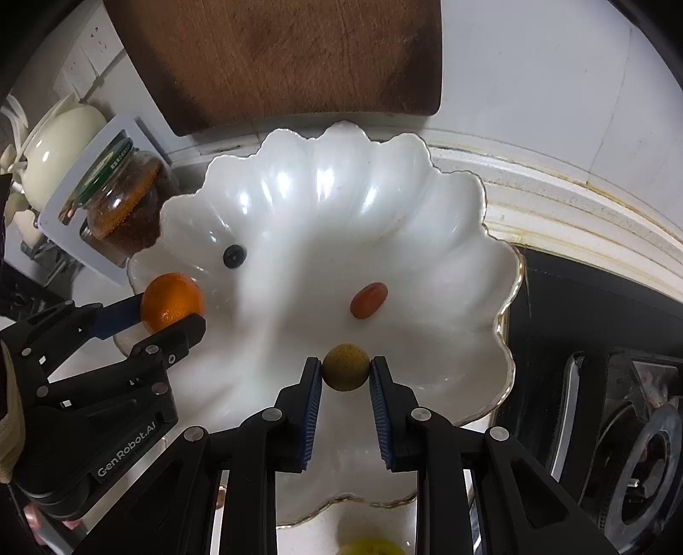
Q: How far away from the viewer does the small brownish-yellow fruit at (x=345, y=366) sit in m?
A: About 0.109 m
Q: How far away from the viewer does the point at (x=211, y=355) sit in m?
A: About 0.189 m
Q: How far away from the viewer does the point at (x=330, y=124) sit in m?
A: About 0.203 m
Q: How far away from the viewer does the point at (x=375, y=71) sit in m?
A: About 0.122 m
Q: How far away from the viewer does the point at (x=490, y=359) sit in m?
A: About 0.111 m
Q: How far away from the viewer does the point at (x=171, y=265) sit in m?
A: About 0.200 m
